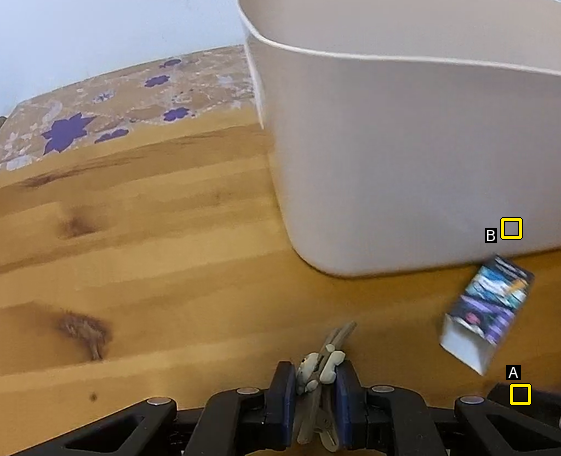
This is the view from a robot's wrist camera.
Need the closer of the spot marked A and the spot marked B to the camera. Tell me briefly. That's the spot marked A.
